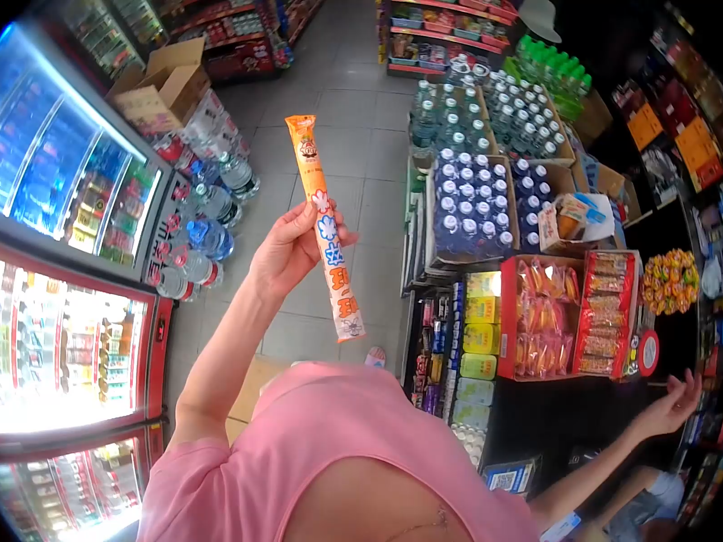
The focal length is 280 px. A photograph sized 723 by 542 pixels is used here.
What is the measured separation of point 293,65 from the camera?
1.773 m

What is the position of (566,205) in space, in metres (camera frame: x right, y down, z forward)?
(0.519, -0.166, 0.544)

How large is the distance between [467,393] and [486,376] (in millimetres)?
63

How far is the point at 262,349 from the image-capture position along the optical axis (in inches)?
51.38

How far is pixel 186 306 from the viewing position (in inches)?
52.32

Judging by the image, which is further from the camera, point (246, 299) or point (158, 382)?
point (158, 382)

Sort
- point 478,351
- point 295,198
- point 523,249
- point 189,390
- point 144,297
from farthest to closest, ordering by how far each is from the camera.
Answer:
point 295,198 → point 144,297 → point 523,249 → point 478,351 → point 189,390

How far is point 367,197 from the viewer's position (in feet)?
4.824

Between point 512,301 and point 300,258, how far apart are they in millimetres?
388

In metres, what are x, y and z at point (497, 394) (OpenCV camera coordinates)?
(0.293, 0.262, 0.498)

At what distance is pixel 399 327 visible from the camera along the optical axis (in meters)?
1.309

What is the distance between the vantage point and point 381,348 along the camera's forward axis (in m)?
1.266

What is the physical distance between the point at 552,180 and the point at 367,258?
92.9cm

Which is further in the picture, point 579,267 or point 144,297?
point 144,297

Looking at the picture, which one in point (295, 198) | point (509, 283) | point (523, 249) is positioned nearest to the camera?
point (509, 283)

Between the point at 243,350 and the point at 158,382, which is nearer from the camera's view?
the point at 243,350

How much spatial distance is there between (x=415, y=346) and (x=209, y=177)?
137.6cm

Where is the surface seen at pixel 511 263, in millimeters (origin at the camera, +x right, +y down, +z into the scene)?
(289, -16, 478)

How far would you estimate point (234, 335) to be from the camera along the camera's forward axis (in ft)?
0.967

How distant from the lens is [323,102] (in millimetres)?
1745

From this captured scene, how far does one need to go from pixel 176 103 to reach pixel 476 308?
1275 millimetres

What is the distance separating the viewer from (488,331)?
0.578 meters

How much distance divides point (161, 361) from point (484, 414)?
152.5cm
